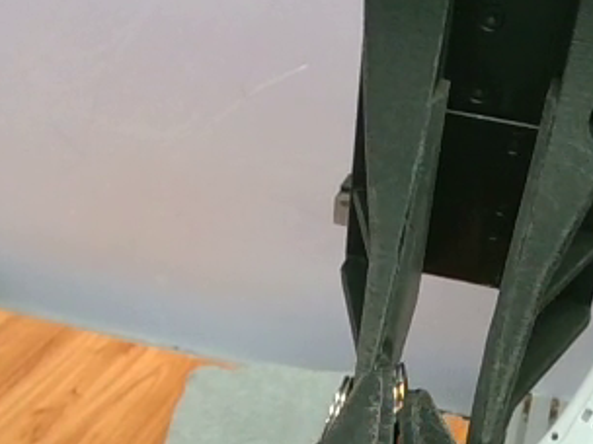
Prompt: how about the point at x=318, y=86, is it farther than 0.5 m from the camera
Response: yes

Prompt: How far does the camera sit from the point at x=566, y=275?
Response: That's 0.177 m.

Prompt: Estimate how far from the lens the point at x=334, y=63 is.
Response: Approximately 0.748 m.

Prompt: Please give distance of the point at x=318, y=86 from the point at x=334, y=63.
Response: Just about 0.029 m.

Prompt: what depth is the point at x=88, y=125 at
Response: I'd estimate 0.880 m.

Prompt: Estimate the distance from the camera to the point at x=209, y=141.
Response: Roughly 0.832 m from the viewpoint.

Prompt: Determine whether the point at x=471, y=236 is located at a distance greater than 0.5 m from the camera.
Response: no

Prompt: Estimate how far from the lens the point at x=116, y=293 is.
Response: Roughly 0.964 m from the viewpoint.

